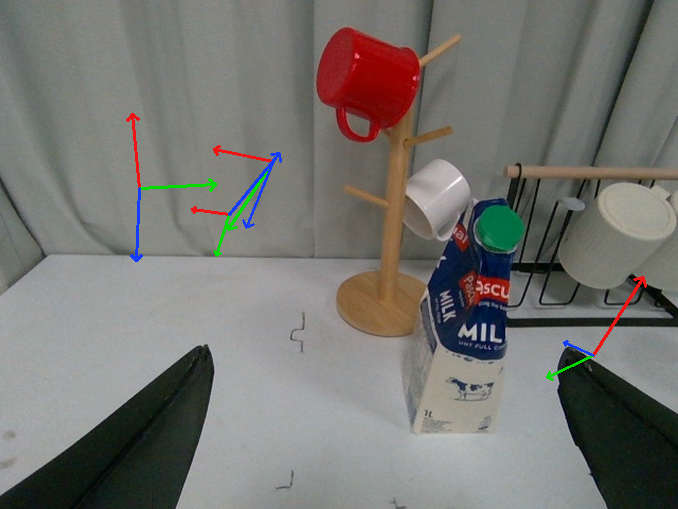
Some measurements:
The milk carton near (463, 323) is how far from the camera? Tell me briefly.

0.30 m, roughly.

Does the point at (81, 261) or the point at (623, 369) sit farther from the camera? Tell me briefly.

The point at (81, 261).

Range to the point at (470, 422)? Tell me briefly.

Depth: 0.36 m.

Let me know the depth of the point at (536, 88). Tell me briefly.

Depth: 0.48 m.

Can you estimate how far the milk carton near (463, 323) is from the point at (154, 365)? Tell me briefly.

Around 0.33 m.

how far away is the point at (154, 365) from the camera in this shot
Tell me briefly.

Maybe 0.45 m.

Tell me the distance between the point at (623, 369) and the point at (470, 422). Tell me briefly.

Best guess: 0.21 m.

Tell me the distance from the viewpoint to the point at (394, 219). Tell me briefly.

The camera is 0.46 m from the point at (394, 219).

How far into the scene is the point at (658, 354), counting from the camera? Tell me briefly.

Maybe 0.47 m.

